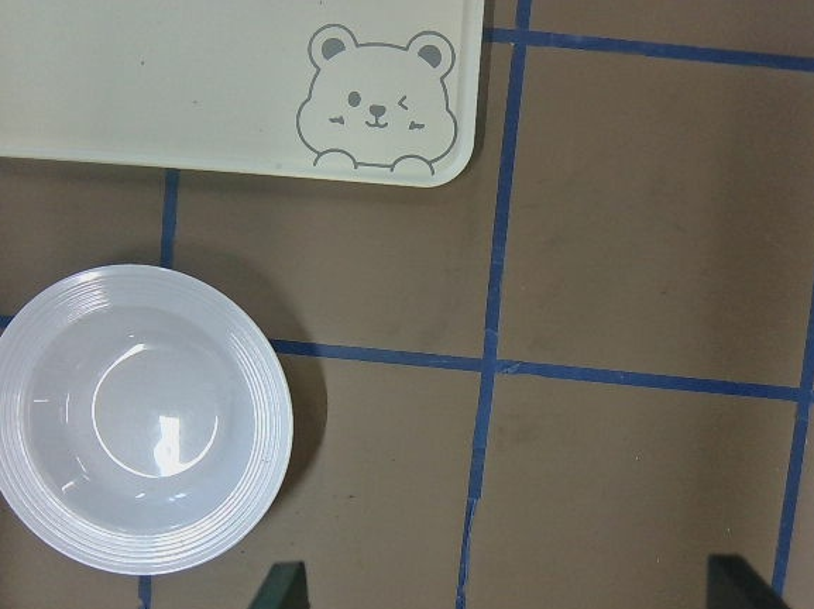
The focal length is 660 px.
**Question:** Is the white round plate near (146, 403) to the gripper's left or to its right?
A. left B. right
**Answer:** A

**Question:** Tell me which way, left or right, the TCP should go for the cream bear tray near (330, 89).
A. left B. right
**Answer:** A

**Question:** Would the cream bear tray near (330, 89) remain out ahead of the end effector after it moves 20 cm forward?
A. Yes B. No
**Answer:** A

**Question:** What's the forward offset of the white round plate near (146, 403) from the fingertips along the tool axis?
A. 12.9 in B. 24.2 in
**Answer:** A

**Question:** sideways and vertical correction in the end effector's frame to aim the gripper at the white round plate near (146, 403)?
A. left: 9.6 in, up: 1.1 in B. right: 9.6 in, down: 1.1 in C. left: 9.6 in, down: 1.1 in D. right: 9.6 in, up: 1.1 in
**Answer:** C

